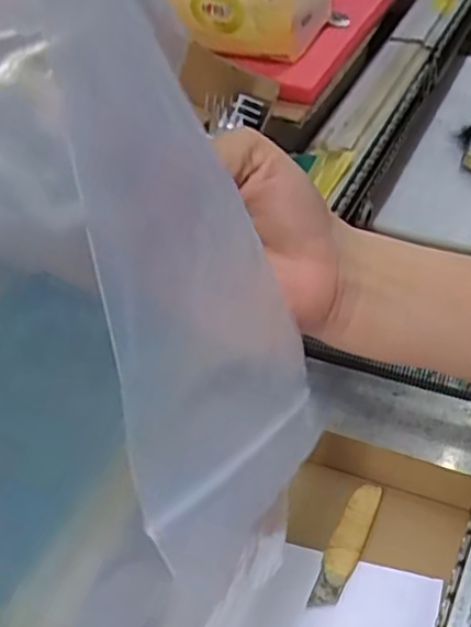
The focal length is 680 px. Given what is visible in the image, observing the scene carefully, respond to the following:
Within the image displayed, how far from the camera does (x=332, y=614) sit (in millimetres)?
401

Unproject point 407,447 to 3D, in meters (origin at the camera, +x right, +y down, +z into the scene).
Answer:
(0.133, 0.104, 0.503)

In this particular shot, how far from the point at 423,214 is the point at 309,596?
42.8 centimetres

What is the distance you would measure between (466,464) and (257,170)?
318 millimetres

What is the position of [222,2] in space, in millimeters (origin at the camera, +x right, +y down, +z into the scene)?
(-9, -252, 623)

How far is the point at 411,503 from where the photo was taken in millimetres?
456

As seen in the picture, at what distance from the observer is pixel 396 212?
69.3cm

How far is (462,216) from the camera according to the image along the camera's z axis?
697 mm

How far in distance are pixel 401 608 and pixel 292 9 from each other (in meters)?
0.489

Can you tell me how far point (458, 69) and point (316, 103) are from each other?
1.112ft

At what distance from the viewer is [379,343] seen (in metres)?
0.303

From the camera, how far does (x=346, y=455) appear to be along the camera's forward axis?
1.563 ft

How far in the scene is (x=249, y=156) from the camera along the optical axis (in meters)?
0.268

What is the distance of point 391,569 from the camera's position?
0.417 m

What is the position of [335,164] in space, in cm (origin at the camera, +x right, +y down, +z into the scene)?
(8.0, -11.3, 56.1)

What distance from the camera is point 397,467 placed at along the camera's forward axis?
45.7 centimetres

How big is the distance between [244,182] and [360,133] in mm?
360
